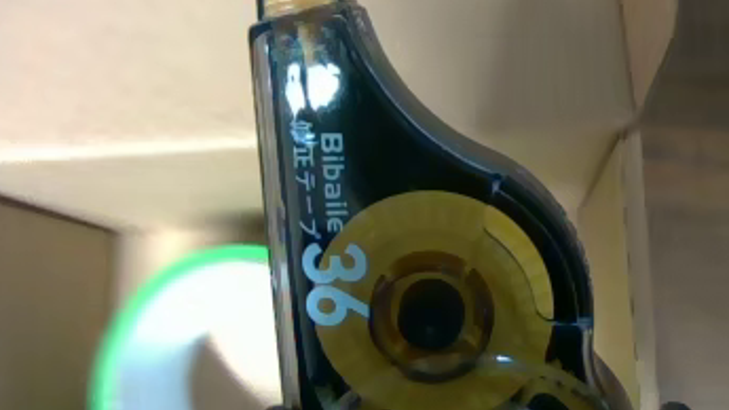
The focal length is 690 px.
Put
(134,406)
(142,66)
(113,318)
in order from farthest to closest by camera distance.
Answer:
(113,318) > (134,406) > (142,66)

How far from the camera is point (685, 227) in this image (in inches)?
9.46

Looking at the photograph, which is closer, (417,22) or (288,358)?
(288,358)

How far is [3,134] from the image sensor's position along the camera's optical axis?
0.635 ft

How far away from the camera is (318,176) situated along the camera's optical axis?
0.082 m

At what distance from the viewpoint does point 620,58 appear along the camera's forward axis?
16.0cm

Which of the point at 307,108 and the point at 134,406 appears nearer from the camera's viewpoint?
the point at 307,108

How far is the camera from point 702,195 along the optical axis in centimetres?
24.1

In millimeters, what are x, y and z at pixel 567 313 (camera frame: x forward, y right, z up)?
(78, 24, -13)

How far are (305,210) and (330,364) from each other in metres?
0.018

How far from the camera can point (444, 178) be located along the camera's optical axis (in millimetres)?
80

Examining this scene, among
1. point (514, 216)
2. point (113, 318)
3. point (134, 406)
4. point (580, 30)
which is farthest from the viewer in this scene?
point (113, 318)

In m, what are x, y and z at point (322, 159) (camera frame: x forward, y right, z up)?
(0.082, -0.005, 0.005)

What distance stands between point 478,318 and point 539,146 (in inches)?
4.01

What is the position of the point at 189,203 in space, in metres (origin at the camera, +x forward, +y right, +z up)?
(0.241, -0.057, 0.000)

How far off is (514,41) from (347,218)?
0.344ft

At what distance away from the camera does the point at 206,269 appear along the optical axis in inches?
8.92

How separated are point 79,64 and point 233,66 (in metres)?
0.042

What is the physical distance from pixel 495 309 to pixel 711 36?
225 millimetres

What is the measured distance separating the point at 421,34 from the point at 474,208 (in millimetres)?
106

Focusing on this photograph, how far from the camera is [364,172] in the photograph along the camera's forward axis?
0.081 m

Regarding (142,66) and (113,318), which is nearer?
(142,66)

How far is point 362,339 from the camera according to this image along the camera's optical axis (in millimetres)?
81
